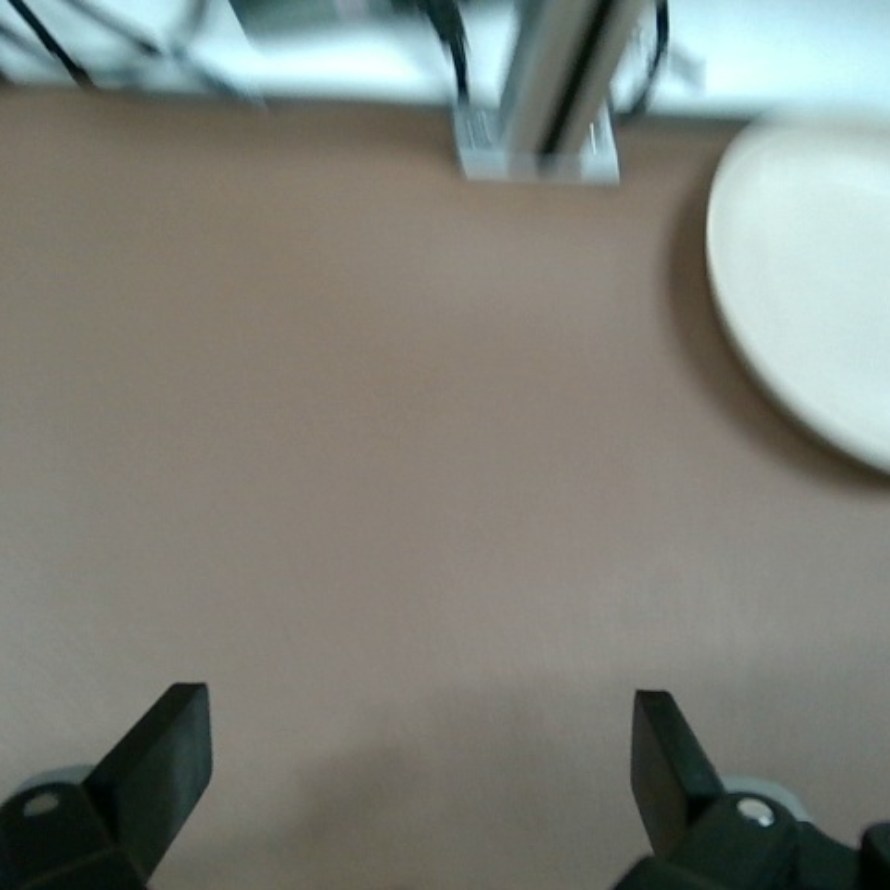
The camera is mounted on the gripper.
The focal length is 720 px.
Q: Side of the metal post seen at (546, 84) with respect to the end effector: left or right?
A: Right.
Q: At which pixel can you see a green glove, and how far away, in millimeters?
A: Not found.
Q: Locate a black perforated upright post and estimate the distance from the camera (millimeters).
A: Black perforated upright post not visible.
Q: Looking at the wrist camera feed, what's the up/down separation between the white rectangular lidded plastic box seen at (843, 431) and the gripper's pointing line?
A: Not found.
